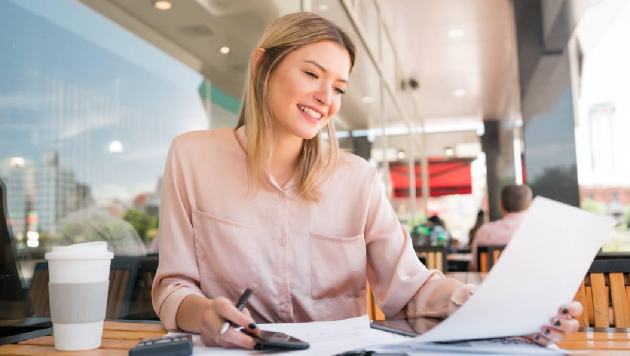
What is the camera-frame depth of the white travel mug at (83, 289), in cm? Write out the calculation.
Edge pixels: (78, 243), (87, 349)
True size across the line of sight ≈ 16.4 cm
Size in pixels = √((87 - 78)² + (349 - 243)²) = 106 px
Focal length ≈ 510 px
Distance from the camera = focal length × true size / size in pixels = 510 × 16.4 / 106 = 78.9 cm
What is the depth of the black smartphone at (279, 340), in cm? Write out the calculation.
Edge pixels: (241, 330), (309, 346)
True size across the line of sight ≈ 9.6 cm
Size in pixels = √((309 - 241)² + (346 - 330)²) = 70 px
Distance from the camera = focal length × true size / size in pixels = 510 × 9.6 / 70 = 69.9 cm
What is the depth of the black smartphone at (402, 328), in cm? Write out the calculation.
Edge pixels: (370, 324), (442, 320)
True size across the line of sight ≈ 12.2 cm
Size in pixels = √((442 - 370)² + (324 - 320)²) = 72 px
Distance from the camera = focal length × true size / size in pixels = 510 × 12.2 / 72 = 86.4 cm
